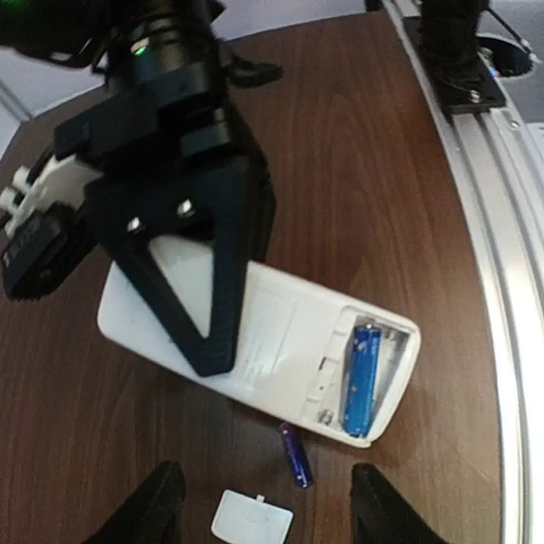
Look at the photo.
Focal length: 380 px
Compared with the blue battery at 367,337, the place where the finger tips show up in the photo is lower.
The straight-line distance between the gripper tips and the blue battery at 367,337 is 3 inches.
